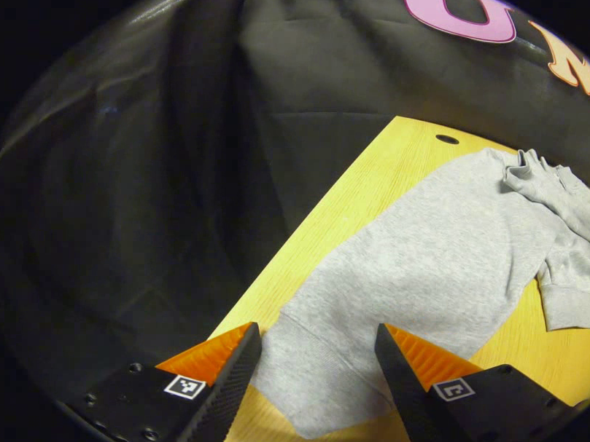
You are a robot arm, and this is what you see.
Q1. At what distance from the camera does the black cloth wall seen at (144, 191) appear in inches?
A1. ~12.8 in

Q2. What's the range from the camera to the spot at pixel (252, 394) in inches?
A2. ~4.1 in

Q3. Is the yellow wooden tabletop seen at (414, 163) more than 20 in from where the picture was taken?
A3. No

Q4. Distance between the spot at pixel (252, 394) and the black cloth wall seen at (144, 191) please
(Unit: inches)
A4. ~14.1 in

